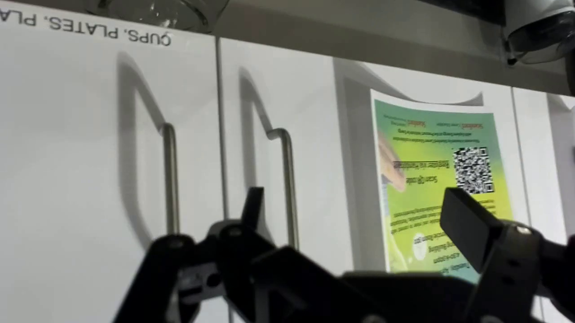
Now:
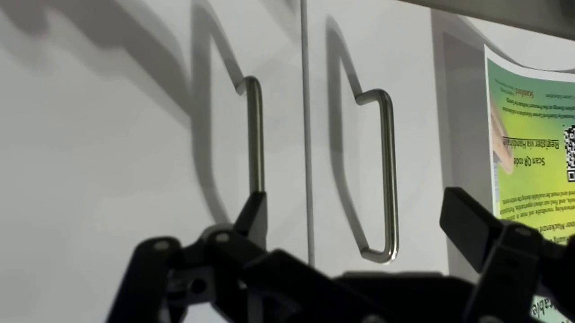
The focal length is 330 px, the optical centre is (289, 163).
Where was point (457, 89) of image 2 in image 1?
[358, 123]
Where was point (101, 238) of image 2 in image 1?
[35, 264]
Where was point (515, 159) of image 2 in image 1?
[408, 179]
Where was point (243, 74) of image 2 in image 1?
[165, 120]
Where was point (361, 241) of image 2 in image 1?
hidden
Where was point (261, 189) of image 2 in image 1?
[177, 216]
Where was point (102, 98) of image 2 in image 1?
[37, 146]
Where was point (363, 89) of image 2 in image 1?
[273, 127]
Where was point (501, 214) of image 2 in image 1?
[392, 226]
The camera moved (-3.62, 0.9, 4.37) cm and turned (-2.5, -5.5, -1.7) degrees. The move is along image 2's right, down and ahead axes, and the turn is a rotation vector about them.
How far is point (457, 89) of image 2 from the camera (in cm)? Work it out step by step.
In image 1: (358, 123)
Lens distortion: small
Without the rotation = (358, 123) rotated by (2.5, 5.5, 1.7) degrees = (394, 110)
Shift in x = 394 - 457 = -63 px
Pixels from centre = 394 - 289 = 105 px
Depth = (focal length * move right - pixels from centre * move ahead) / shift = (330 * (-3.62) - 105 * 4.37) / (-63) = (-1194.6 - 458.85) / (-63) = -1653.45 / (-63) = 26.2 cm
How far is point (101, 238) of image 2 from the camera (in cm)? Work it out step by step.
In image 1: (35, 264)
Lens distortion: small
Without the rotation = (35, 264) rotated by (2.5, 5.5, 1.7) degrees = (82, 236)
Shift in x = 82 - 101 = -19 px
Pixels from centre = 82 - 289 = -207 px
Depth = (focal length * move right - pixels from centre * move ahead) / shift = (330 * (-3.62) - (-207) * 4.37) / (-19) = (-1194.6 - (-904.59)) / (-19) = -290.01 / (-19) = 15.3 cm
